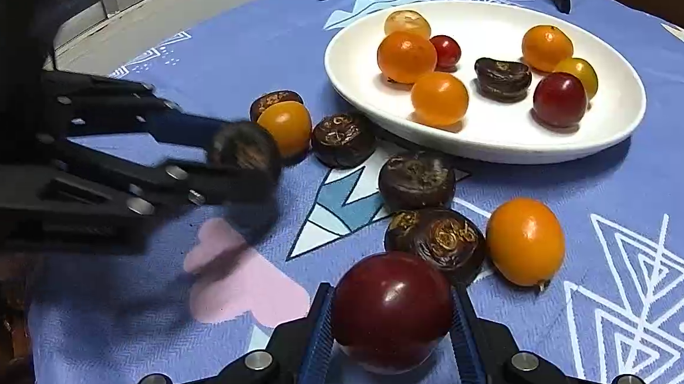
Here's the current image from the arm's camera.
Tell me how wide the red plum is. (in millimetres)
36
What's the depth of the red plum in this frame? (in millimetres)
100
